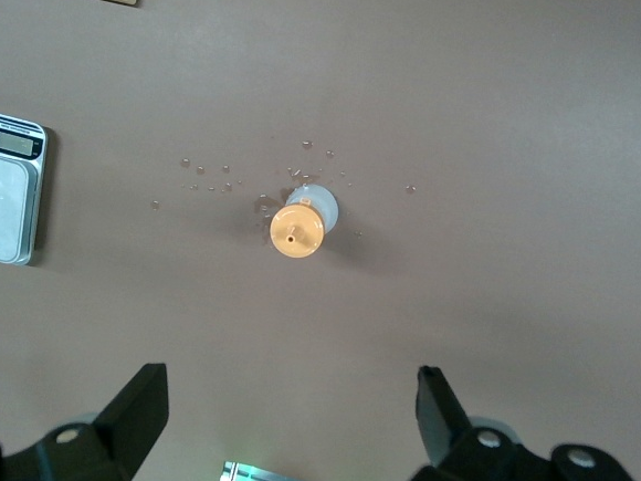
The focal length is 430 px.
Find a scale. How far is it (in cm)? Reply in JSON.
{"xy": [6, 145], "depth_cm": 58.0}
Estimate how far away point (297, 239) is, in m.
0.410
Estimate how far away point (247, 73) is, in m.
0.557
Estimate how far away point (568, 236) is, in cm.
55.3
